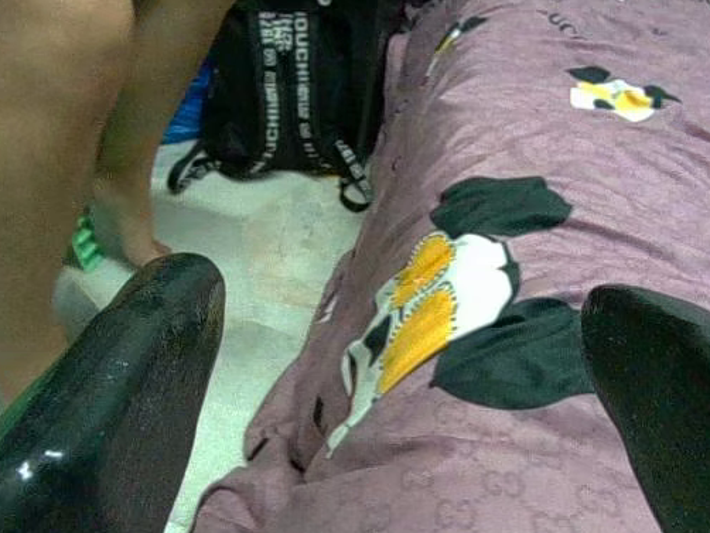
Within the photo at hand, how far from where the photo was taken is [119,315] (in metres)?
0.075

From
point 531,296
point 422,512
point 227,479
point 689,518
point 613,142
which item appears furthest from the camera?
point 227,479

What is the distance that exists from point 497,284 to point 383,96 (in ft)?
2.923

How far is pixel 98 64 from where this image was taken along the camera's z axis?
428 millimetres

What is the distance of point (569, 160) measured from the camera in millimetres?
480

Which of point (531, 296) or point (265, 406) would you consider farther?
point (265, 406)

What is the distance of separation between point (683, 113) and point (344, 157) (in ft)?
2.319

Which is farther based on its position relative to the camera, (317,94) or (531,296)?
(317,94)

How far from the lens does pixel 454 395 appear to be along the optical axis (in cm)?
28.4

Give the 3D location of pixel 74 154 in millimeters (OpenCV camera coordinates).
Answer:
(-232, -93, 479)

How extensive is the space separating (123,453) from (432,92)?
2.328 feet

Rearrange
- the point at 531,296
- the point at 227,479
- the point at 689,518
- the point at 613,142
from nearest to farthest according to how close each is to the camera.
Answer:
the point at 689,518, the point at 531,296, the point at 613,142, the point at 227,479

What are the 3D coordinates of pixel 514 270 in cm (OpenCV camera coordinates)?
(9.9, 0.2, 35.4)

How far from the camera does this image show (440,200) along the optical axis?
1.506ft

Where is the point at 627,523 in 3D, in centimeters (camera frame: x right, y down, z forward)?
(9.7, 9.2, 20.3)

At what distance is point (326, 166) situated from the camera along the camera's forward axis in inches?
47.47

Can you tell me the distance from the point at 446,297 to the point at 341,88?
87.4 cm

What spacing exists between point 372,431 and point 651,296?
226mm

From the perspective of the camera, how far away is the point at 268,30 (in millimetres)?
1051

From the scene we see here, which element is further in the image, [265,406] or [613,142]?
[265,406]

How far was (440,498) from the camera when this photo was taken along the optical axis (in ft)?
0.759

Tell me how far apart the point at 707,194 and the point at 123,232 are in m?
0.767

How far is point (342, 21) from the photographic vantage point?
3.476ft
